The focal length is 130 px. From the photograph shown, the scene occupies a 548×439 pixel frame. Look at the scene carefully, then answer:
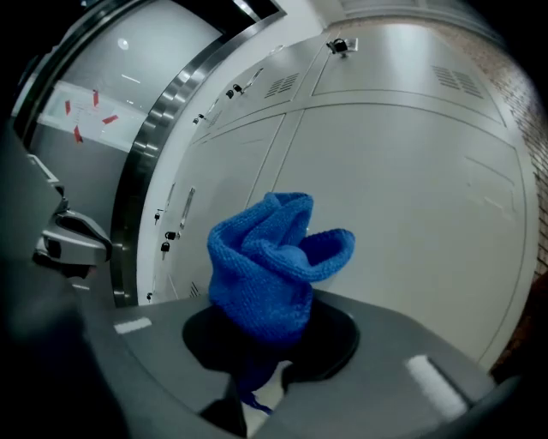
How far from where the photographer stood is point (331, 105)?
0.118 metres

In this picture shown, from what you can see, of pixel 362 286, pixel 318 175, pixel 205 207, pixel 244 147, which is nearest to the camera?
pixel 362 286

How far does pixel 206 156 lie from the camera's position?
0.293 metres

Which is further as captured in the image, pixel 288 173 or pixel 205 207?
pixel 205 207

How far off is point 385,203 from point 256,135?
0.651ft

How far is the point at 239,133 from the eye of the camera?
0.722 ft

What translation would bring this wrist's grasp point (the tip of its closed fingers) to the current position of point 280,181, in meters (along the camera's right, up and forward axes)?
(0.013, 0.095, 0.031)

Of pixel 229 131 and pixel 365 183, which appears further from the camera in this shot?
pixel 229 131

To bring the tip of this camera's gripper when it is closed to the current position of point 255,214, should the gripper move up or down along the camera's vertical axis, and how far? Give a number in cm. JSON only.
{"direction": "up", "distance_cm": 5.6}

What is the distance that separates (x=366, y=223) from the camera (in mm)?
84

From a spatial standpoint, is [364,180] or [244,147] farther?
[244,147]

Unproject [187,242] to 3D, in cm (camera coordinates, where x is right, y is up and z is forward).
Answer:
(-19.6, -5.0, 25.4)

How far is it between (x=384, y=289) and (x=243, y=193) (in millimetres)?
178

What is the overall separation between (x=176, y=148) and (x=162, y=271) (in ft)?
1.763

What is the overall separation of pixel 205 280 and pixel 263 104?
0.339 meters

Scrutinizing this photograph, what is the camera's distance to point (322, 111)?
0.407 ft

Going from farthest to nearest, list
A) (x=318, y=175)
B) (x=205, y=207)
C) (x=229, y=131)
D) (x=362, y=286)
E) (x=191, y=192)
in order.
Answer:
1. (x=191, y=192)
2. (x=229, y=131)
3. (x=205, y=207)
4. (x=318, y=175)
5. (x=362, y=286)

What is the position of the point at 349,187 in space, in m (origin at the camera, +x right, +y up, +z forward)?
(0.062, 0.027, 0.096)

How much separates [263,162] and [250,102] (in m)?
0.218

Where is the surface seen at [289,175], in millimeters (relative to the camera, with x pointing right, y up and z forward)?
(16, 47, 132)

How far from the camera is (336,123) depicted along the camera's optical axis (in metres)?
0.112

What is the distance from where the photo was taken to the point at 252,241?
0.064 m

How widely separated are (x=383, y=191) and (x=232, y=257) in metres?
0.112

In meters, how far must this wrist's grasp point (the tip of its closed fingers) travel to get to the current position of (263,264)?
0.059

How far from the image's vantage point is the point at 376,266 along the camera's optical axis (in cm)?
7.5

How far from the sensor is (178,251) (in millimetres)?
283

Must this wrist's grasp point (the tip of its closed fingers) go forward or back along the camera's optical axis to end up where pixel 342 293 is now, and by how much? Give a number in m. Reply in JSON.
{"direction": "back", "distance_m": 0.022}
